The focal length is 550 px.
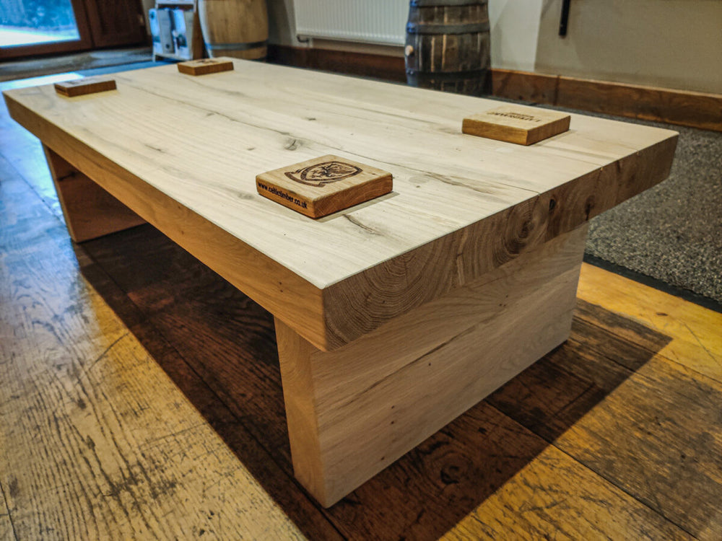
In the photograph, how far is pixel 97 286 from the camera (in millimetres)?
1277

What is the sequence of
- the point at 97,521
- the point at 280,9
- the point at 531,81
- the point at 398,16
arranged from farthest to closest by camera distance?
the point at 280,9
the point at 398,16
the point at 531,81
the point at 97,521

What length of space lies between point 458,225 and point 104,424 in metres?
0.64

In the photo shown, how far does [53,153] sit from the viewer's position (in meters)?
1.41

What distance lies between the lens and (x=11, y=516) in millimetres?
708

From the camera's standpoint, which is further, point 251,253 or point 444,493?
point 444,493

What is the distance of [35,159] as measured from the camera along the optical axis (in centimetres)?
226

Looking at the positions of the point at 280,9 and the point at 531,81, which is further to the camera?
the point at 280,9

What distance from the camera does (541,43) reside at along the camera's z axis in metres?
2.08

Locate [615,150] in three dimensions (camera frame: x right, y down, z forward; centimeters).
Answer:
(35, -16, 75)

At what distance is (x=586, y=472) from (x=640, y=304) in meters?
0.51

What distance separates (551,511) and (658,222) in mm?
981

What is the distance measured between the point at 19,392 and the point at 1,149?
195 centimetres

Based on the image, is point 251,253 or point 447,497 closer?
point 251,253

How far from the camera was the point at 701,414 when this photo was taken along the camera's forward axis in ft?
2.71

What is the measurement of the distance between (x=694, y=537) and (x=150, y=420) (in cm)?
75

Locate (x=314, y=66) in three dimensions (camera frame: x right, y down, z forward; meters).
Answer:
(-0.29, -1.28, 3.47)

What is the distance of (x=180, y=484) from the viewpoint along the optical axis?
0.74m

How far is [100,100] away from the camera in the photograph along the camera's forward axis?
122 cm

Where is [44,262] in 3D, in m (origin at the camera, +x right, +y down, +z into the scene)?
(-0.80, -0.02, 1.40)

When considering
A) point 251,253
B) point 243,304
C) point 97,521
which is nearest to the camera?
point 251,253

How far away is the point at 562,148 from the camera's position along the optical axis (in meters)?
0.78

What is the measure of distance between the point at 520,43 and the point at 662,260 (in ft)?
4.03
